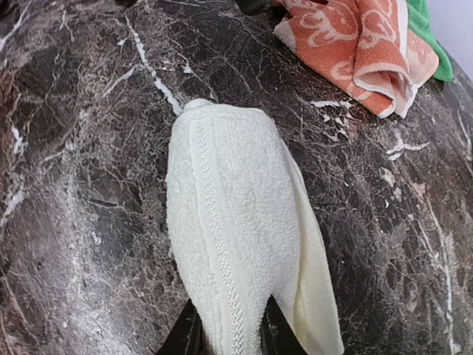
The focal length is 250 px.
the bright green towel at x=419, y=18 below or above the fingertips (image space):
above
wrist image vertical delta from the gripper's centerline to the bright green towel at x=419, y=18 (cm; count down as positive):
-17.7
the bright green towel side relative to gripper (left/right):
right
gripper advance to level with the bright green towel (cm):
21.9
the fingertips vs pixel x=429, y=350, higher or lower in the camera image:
higher
